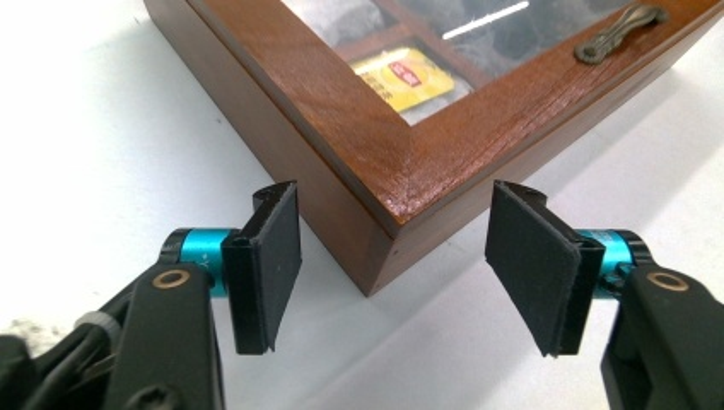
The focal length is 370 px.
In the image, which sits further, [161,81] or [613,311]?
[161,81]

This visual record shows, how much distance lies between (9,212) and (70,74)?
0.076 m

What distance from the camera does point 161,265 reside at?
7.3cm

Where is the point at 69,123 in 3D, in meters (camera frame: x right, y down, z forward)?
(-0.130, -0.036, 0.163)

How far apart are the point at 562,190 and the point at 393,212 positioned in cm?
12.2

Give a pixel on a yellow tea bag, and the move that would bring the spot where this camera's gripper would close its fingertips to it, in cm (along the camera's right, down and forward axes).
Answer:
[405,79], offset (0.5, -4.5, 1.5)

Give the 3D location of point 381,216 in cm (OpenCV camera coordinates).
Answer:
(0.5, 0.3, 9.7)

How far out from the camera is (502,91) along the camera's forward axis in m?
0.121

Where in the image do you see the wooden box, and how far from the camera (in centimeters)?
[402, 161], 10.2 centimeters

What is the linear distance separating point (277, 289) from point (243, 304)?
0.41 inches

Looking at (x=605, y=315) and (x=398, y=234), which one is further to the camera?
(x=605, y=315)

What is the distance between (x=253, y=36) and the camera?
12.0 cm

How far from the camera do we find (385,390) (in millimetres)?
124

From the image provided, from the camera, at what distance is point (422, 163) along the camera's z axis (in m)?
0.103

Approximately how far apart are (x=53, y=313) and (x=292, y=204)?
0.096 m

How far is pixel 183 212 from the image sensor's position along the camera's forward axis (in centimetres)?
14.8

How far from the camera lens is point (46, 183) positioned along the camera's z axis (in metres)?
0.147

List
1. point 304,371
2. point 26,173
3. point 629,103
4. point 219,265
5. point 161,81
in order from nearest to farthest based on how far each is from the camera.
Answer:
1. point 219,265
2. point 304,371
3. point 26,173
4. point 161,81
5. point 629,103

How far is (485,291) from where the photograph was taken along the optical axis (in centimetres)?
14.7
